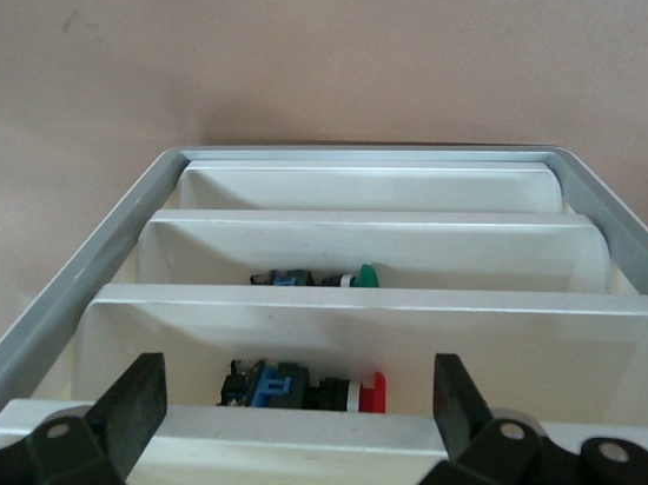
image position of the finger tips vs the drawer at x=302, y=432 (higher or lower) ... higher
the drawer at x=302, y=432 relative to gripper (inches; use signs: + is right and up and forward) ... (+0.1, -0.4, -0.6)
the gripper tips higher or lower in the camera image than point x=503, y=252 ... lower
